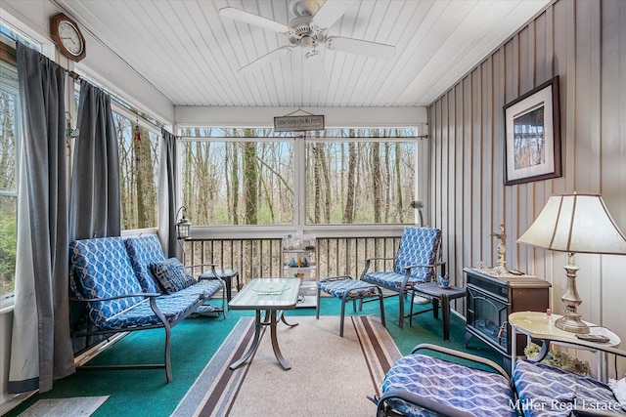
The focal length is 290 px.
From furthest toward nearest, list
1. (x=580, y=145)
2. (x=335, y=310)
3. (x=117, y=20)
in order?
(x=335, y=310) → (x=117, y=20) → (x=580, y=145)

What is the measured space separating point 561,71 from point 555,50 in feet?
0.61

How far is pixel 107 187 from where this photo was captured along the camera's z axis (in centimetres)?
255

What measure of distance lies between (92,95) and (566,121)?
3.59 meters

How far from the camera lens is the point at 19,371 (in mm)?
1771

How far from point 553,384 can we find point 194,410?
193 cm

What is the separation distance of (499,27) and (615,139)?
1.31 m

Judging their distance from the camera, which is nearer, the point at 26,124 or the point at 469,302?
the point at 26,124

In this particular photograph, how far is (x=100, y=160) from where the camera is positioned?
2.50 m

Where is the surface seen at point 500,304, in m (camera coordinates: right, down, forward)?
(1.41, 0.72, 2.17)

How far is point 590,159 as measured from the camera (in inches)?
70.5

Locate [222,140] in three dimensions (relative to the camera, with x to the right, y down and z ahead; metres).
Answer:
(-1.32, -1.00, 4.20)

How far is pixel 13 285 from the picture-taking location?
188 cm

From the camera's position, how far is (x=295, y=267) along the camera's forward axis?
148 inches

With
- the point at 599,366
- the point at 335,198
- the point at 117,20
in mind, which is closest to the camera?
the point at 599,366

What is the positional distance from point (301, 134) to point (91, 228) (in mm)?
2762

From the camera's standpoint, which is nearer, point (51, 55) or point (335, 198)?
point (51, 55)

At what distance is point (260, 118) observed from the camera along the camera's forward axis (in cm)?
420

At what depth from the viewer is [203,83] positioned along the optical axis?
11.2ft

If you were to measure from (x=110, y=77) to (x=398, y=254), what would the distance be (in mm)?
3685

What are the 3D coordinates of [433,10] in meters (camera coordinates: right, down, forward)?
(0.90, -1.47, 2.13)

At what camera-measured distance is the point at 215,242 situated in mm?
4223

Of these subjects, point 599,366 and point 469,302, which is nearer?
point 599,366
